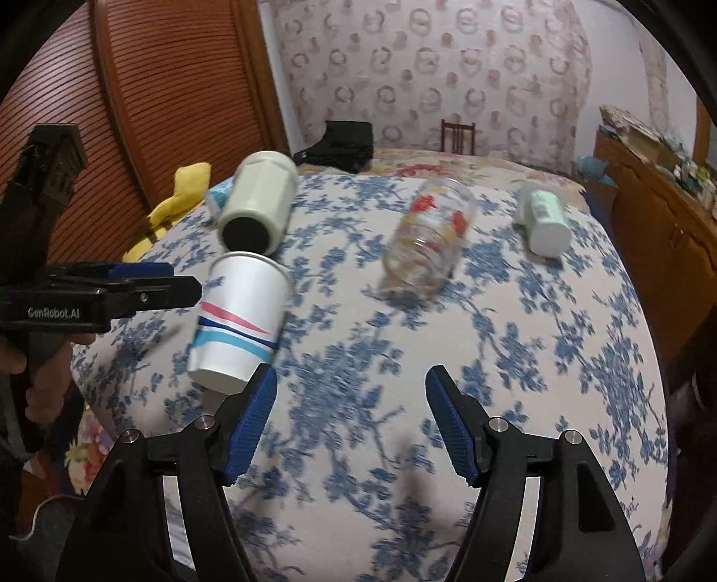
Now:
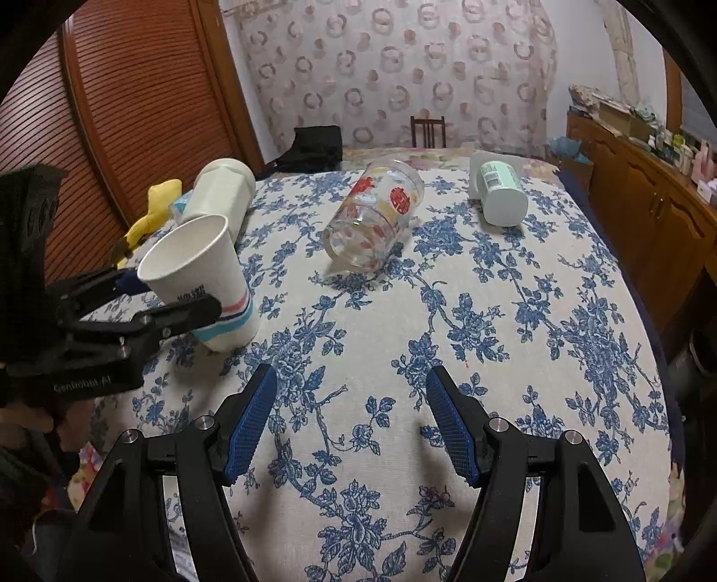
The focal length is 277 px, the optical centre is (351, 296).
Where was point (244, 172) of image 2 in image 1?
[289, 168]
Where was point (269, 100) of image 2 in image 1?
[300, 90]
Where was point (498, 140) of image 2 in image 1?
[526, 152]
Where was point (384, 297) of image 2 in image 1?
[438, 320]
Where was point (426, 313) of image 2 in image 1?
[477, 339]
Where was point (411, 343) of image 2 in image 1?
[464, 368]
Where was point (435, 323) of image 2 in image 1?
[485, 350]
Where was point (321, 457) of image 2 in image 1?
[378, 474]
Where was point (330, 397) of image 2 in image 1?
[388, 417]
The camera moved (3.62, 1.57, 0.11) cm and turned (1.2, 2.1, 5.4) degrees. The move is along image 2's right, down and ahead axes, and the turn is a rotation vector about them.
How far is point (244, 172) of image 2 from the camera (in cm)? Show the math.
Same point in image 1: (289, 168)
Lens distortion: too large to triangulate
Depth: about 31.9 cm
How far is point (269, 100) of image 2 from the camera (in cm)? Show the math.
Same point in image 1: (300, 90)
Lens distortion: too large to triangulate
Depth: about 175.5 cm
